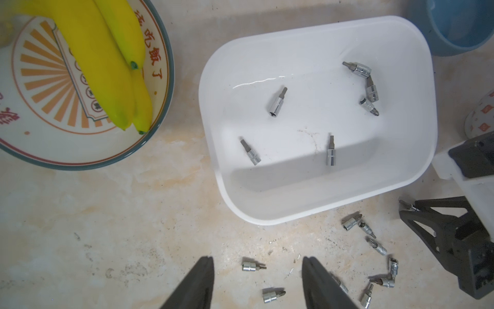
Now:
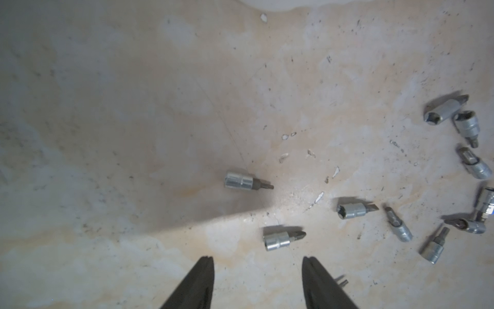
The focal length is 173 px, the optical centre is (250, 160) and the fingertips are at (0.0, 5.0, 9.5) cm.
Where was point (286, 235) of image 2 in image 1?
[274, 293]
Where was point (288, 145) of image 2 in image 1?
[272, 246]
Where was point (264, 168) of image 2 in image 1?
[261, 258]
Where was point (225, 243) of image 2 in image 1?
[242, 299]
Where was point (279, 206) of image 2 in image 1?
[270, 277]
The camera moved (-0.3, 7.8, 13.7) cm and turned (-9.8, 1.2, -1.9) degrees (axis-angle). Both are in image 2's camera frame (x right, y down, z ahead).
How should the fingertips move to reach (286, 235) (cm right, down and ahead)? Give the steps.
In image 1: (274, 293)
Lens distortion: small
Without the rotation = (274, 293) rotated by (9.8, -1.2, 1.9) degrees = (265, 251)
Disparity in x = 265 - 286 = -21 px
Pixels from centre = 265 - 250 = 15 px
Depth = (focal length * move right - pixels from centre * move ahead) / disparity = (173 * (-0.3) - 15 * 13.7) / (-21) = (-51.9 - 205.5) / (-21) = -257.4 / (-21) = 12.3 cm
Right of the camera ~ 2.5 cm
Down from the camera ~ 5.0 cm
From the fingertips = (right, down, depth) - fingertips = (2.5, 5.0, 12.3) - (0.0, 5.0, 9.5) = (2.5, 0.0, 2.8) cm
Between the fingers? no
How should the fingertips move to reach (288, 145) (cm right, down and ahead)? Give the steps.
In image 1: (272, 246)
Lens distortion: small, but non-square pixels can throw off triangulation
Depth by eye ~ 11.6 cm
Right of the camera = (x - centre x) * depth / focal length = (288 - 250) * 11.6 / 173 = 2.5 cm
Down from the camera = (y - centre y) * depth / focal length = (145 - 160) * 11.6 / 173 = -1.0 cm
From the fingertips = (right, down, depth) - fingertips = (2.5, -1.0, 11.6) - (0.0, 5.0, 9.5) = (2.5, -6.0, 2.1) cm
Between the fingers? no
